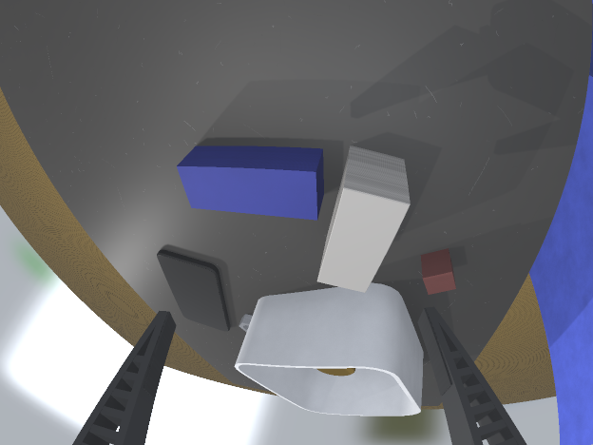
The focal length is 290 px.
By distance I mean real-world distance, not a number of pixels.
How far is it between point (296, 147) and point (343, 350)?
0.525 ft

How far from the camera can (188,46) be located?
0.487 feet

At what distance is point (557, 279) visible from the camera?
0.529 m

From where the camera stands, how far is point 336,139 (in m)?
0.174

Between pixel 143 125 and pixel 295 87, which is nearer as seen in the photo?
pixel 295 87

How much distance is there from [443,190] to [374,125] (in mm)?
66

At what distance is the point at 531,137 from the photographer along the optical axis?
13.5cm

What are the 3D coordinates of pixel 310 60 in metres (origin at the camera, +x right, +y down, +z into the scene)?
(0.008, -0.088, 0.144)

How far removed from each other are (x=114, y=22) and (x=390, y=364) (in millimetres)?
323

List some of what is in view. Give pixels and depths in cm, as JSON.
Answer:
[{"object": "bin", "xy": [336, 342], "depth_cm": 23.0}, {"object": "block", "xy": [255, 180], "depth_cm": 17.5}, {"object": "cube", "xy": [437, 271], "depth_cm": 20.3}, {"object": "phone", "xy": [196, 289], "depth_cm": 33.1}]

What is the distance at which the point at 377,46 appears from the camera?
0.130m

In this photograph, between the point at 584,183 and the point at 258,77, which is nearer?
the point at 258,77

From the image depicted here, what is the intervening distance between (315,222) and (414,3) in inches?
6.50

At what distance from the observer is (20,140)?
1554 mm

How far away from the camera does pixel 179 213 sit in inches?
10.05

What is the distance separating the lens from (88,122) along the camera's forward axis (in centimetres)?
20.2

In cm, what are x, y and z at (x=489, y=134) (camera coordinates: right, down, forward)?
(11.6, -5.2, 14.4)
